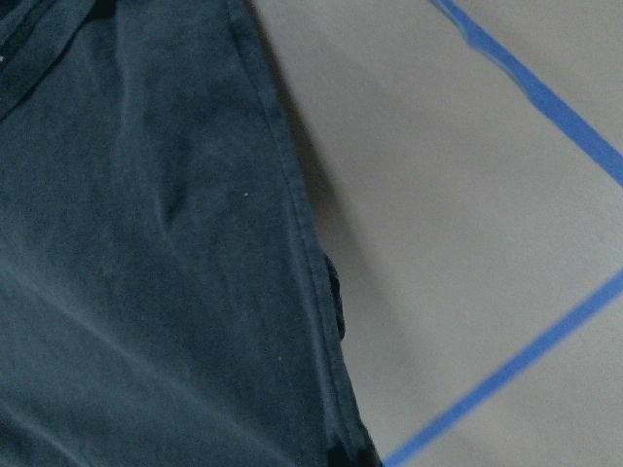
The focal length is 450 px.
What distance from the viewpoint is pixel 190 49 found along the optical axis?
0.219m

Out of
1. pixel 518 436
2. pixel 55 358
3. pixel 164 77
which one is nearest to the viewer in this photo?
pixel 164 77

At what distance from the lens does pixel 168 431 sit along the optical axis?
0.781ft

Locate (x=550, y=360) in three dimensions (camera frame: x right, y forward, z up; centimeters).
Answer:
(14.3, 27.0, -7.7)

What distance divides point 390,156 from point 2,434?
0.949 ft

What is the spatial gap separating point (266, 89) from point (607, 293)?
0.709 ft

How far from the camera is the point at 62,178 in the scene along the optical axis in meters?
0.239

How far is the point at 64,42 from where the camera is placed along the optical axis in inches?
9.15

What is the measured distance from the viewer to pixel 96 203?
0.232 metres

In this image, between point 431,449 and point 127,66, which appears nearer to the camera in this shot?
point 127,66

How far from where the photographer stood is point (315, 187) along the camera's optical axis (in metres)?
0.244

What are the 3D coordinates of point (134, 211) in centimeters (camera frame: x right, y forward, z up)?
(-8.8, 22.3, 1.0)

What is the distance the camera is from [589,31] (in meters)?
0.205

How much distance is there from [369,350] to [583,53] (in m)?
0.197

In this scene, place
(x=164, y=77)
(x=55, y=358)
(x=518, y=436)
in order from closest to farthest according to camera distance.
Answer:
(x=164, y=77), (x=55, y=358), (x=518, y=436)

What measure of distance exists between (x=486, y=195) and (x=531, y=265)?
0.049 m

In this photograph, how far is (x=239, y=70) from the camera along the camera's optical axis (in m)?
0.224

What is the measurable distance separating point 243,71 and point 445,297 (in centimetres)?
16.8

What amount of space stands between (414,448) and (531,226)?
0.170 meters

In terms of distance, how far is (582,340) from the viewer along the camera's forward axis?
26.2 centimetres

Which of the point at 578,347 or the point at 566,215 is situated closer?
the point at 566,215

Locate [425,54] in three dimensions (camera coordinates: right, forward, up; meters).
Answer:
(0.054, 0.215, 0.085)
